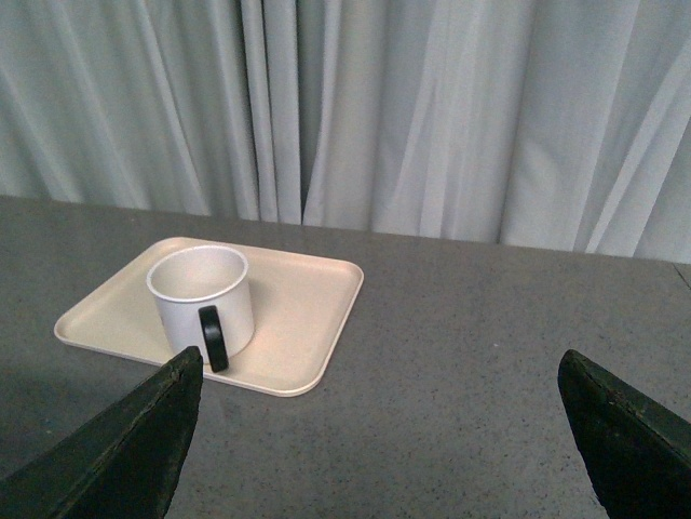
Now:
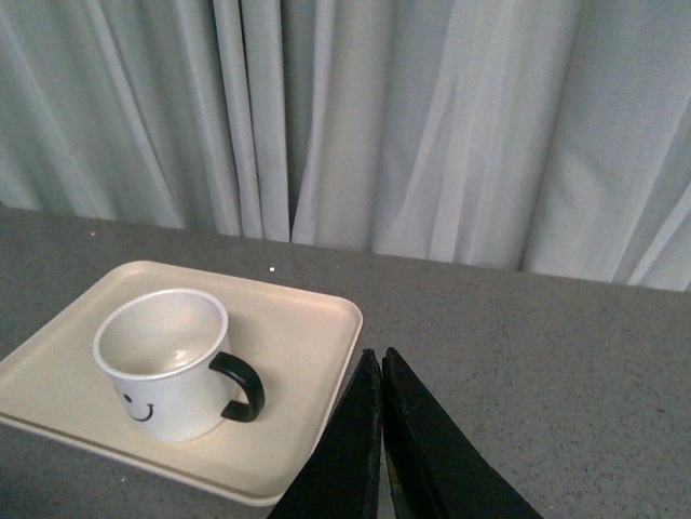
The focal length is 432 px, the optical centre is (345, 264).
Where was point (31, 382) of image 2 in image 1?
[98, 322]
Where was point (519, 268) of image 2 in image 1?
[497, 242]
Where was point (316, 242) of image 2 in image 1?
[324, 224]
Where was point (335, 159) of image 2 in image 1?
[340, 151]
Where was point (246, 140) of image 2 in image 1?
[266, 136]
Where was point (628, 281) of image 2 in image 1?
[586, 249]
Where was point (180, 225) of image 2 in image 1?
[208, 212]
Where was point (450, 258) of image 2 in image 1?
[437, 234]
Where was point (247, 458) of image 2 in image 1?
[274, 369]
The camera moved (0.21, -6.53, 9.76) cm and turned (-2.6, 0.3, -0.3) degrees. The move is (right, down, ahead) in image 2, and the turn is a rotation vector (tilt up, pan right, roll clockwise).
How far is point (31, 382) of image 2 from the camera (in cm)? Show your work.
Match in image 1: (98, 322)
Lens distortion: small
With the camera's turn undone = (98, 322) rotated by (2.6, -0.3, 0.3) degrees = (96, 301)
Disparity in y = 301 − 382 = -81 px
Pixels from centre = 301 − 264 = 37 px
Depth = (focal length × move down − pixels from centre × move ahead) ÷ disparity = (432 × (-6.53) − 37 × 9.76) ÷ (-81) = (-2820.96 − 361.12) ÷ (-81) = -3182.08 ÷ (-81) = 39.3 cm
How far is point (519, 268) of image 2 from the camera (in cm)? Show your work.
Match in image 1: (497, 242)
Lens distortion: small
With the camera's turn undone = (497, 242) rotated by (2.6, -0.3, 0.3) degrees = (495, 223)
Disparity in y = 223 − 268 = -45 px
Pixels from centre = 223 − 264 = -41 px
Depth = (focal length × move down − pixels from centre × move ahead) ÷ disparity = (432 × (-6.53) − (-41) × 9.76) ÷ (-45) = (-2820.96 − (-400.16)) ÷ (-45) = -2420.8 ÷ (-45) = 53.8 cm
